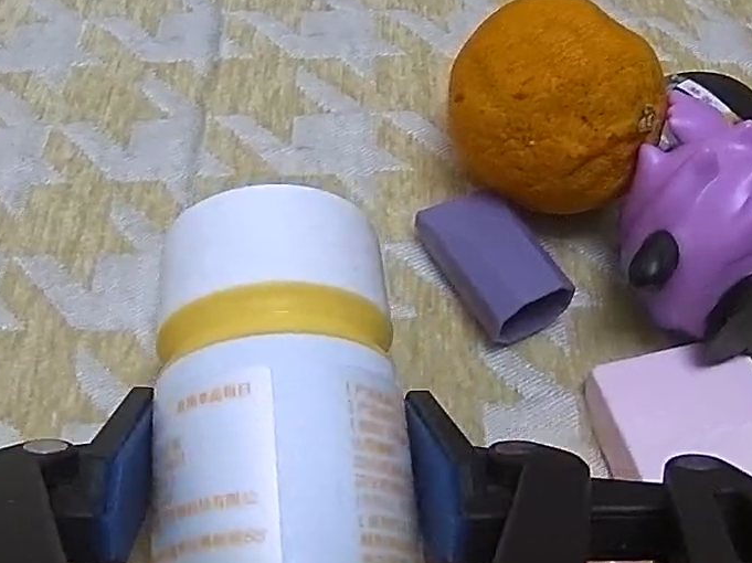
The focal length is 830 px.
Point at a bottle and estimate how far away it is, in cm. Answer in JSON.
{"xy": [285, 508], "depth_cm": 10.9}
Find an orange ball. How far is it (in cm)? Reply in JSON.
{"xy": [554, 89], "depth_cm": 17.2}
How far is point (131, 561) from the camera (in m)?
0.15
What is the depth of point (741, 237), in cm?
15.5
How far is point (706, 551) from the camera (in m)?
0.07
